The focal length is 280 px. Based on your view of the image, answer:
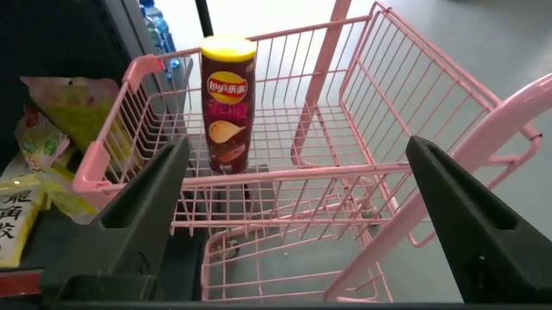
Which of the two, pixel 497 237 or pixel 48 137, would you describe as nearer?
pixel 497 237

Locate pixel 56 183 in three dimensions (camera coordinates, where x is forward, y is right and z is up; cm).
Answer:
(43.6, -34.4, -4.7)

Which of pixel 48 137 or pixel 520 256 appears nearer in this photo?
pixel 520 256

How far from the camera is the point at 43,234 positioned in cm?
47.5

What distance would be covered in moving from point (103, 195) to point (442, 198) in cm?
31.5

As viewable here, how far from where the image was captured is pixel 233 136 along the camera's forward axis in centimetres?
39.4

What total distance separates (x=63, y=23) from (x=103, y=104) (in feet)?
0.415

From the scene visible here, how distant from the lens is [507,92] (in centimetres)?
157.0

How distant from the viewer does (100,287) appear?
62mm

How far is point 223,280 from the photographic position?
81.7cm

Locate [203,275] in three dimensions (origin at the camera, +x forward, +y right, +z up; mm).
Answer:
(802, -205, -348)

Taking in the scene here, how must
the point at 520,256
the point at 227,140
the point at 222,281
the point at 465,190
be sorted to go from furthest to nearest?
the point at 222,281 → the point at 227,140 → the point at 465,190 → the point at 520,256

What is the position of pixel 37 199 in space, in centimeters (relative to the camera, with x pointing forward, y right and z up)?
(50.0, -42.9, -8.2)

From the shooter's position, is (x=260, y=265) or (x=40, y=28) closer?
(x=40, y=28)

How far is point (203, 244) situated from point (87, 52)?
1.987 ft

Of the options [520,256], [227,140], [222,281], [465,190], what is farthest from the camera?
[222,281]

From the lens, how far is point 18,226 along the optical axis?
1.519ft

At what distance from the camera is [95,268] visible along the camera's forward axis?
0.065 metres

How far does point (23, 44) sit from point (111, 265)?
0.537m

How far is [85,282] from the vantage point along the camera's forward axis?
0.062 metres

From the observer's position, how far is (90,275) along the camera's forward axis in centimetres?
6.3

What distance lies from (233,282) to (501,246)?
0.864m
